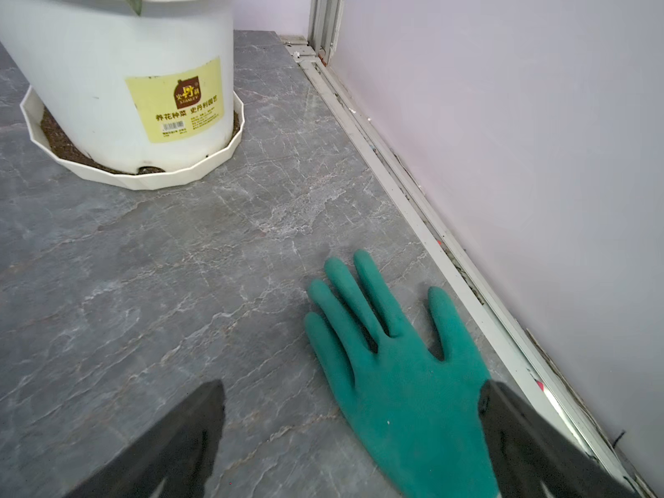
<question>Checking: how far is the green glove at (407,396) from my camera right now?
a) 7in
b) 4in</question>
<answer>a) 7in</answer>
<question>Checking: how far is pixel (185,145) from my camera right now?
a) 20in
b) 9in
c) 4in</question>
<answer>b) 9in</answer>
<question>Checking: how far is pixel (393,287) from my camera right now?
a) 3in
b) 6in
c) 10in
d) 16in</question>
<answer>c) 10in</answer>
